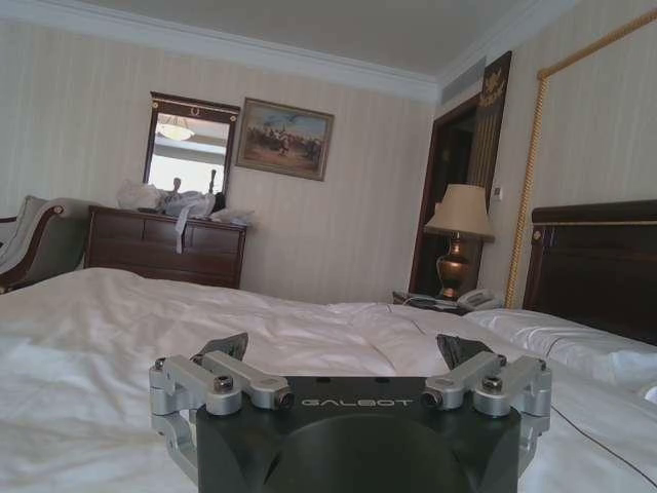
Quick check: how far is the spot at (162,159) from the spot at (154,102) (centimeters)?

Roughly 48 centimeters.

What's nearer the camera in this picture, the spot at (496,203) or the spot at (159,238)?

The spot at (496,203).

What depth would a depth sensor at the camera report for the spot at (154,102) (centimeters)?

Roughly 338 centimeters.

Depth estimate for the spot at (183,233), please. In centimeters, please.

Roughly 305 centimeters.

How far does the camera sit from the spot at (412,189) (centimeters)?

Roughly 384 centimeters.

